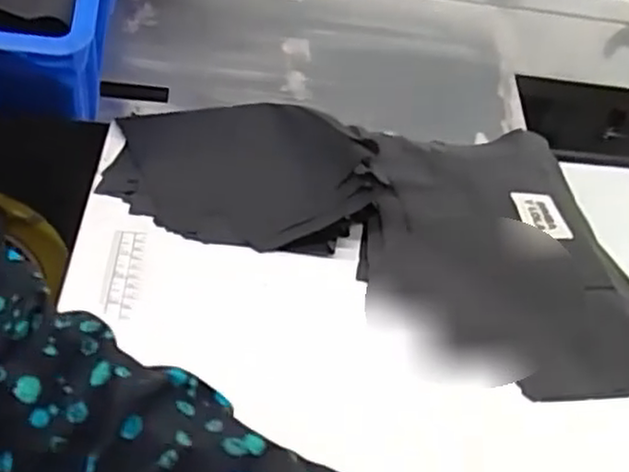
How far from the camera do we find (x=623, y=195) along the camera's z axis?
0.667 meters

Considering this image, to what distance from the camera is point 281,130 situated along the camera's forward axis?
62.7 cm

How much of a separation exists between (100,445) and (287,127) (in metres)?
0.411

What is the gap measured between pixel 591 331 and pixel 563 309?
0.074 ft

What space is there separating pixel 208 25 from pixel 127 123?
29.1 cm

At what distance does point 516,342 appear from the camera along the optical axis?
1.548 ft

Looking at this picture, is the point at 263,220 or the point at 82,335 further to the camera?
the point at 263,220

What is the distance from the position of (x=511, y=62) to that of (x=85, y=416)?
79.9cm

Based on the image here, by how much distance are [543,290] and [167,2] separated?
59.9cm

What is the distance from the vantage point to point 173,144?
1.981 ft

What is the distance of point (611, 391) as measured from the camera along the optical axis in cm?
45.6

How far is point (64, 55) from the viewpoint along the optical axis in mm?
568

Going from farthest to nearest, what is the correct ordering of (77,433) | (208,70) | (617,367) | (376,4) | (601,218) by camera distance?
(376,4) > (208,70) > (601,218) > (617,367) > (77,433)

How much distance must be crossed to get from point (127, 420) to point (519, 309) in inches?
12.16

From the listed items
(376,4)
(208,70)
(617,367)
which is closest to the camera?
(617,367)

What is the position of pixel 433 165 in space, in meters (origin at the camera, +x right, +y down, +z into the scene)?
(0.104, -0.062, 0.621)

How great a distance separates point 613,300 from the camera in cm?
50.3

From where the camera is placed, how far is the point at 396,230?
54.7 cm

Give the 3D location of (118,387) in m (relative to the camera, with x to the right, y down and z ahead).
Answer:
(-0.074, 0.057, 0.268)

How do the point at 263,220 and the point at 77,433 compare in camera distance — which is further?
the point at 263,220

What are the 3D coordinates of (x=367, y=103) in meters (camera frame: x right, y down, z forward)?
(0.066, -0.166, 0.880)

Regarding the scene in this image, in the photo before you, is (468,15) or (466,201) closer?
(466,201)

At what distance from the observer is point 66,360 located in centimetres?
26.9
